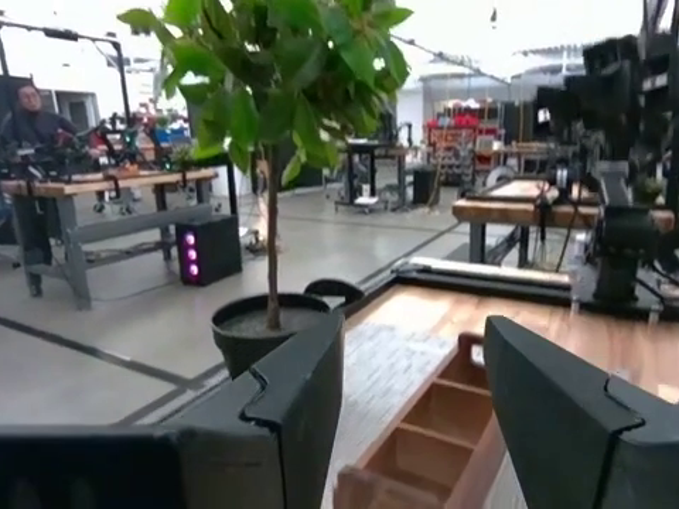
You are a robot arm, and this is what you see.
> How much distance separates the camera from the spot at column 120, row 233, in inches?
about 147.9 in
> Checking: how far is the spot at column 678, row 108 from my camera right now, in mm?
about 465 mm
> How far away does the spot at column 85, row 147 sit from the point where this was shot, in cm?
about 364.5 cm
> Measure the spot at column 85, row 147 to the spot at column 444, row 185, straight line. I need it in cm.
about 385.0 cm
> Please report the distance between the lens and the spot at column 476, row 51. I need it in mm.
about 5080 mm
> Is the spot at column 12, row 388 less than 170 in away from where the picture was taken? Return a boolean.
true
